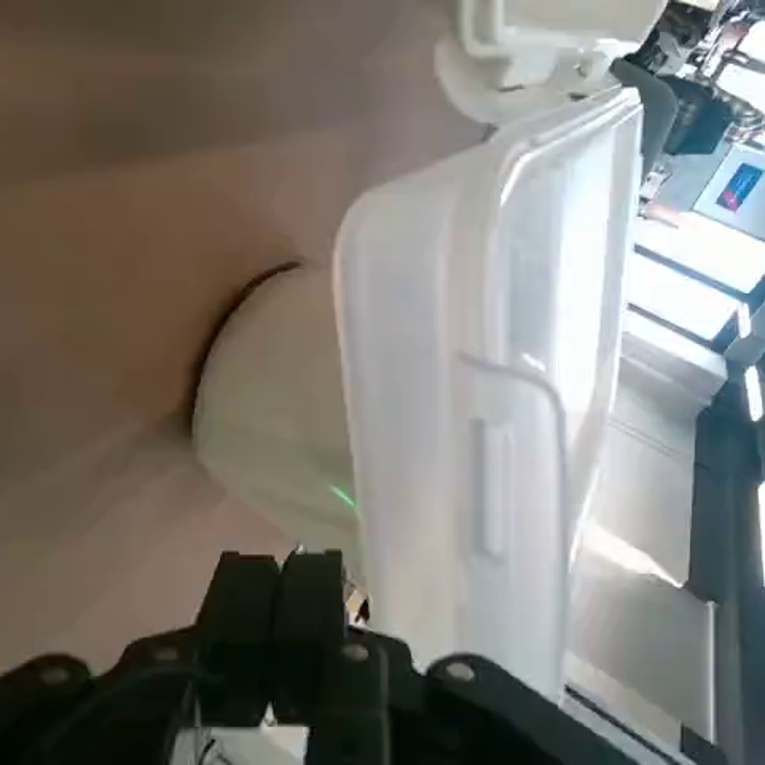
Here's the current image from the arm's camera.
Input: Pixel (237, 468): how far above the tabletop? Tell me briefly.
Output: It's 39 mm up.
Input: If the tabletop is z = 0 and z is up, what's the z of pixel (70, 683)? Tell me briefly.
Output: Its height is 104 mm.
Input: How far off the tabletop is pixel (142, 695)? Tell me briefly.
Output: It's 115 mm up.
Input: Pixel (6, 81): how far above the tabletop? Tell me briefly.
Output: It's 0 mm up.
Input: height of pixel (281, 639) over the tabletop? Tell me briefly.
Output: It's 125 mm up.
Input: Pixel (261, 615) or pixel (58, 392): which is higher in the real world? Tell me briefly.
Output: It's pixel (261, 615).
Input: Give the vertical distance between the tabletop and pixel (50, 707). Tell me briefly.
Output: It's 105 mm up.
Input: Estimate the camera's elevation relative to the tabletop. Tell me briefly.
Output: The camera is at 140 mm.
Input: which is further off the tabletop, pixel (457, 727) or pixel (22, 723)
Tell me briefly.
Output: Pixel (457, 727) is higher.
